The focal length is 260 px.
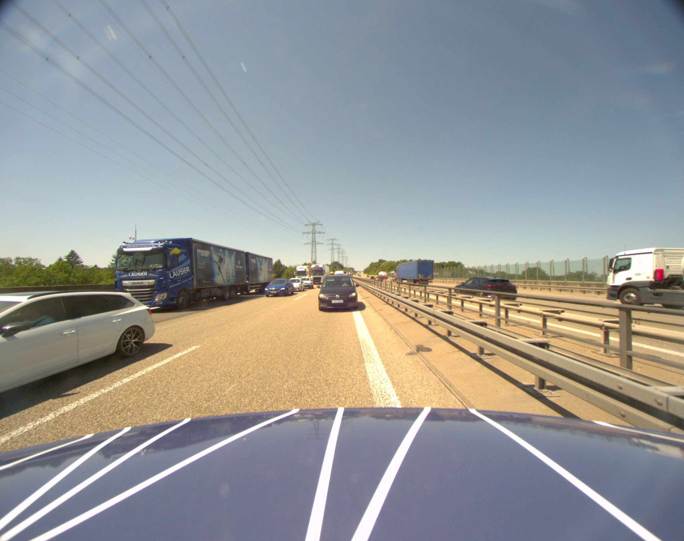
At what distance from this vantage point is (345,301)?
419 inches

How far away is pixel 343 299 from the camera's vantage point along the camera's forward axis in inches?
426

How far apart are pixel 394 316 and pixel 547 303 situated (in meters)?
5.82

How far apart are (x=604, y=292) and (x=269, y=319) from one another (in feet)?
97.8

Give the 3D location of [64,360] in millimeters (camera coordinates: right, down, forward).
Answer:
(-4327, 1409, 3922)

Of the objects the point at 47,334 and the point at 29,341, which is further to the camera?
the point at 47,334

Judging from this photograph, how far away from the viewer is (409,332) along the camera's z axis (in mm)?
7021

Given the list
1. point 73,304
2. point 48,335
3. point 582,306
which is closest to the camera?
point 48,335

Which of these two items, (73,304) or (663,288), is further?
(663,288)

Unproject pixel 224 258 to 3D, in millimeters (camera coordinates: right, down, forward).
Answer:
(-8408, -826, 18248)

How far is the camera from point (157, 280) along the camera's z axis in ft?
39.5

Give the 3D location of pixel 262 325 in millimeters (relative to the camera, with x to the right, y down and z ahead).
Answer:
(-2865, 1961, 9075)

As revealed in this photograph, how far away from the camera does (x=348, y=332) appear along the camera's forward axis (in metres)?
7.46

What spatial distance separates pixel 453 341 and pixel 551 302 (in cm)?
759

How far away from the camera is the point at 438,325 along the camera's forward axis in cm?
540

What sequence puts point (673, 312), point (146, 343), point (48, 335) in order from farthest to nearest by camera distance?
point (673, 312) > point (146, 343) > point (48, 335)

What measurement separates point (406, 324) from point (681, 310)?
13.6 meters

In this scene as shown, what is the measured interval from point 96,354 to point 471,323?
920 centimetres

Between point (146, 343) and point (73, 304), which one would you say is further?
point (146, 343)

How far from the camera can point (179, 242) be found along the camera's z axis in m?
13.8

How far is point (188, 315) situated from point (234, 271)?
26.8 ft

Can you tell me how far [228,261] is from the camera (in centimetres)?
1889

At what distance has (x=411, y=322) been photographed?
822 cm
